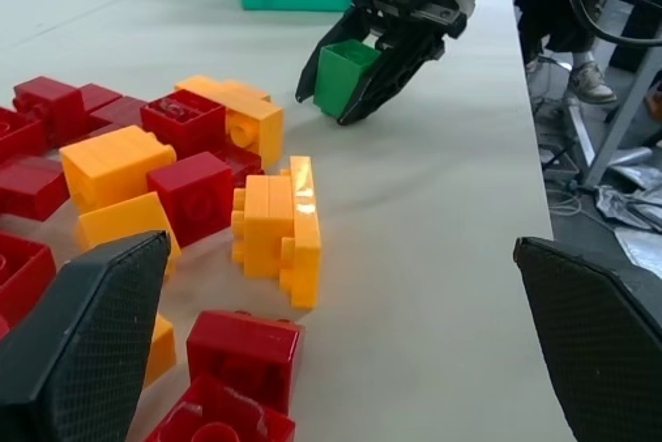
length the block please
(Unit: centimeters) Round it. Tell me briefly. Roughly 5 cm.
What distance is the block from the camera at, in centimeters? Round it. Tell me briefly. Maybe 31 cm.
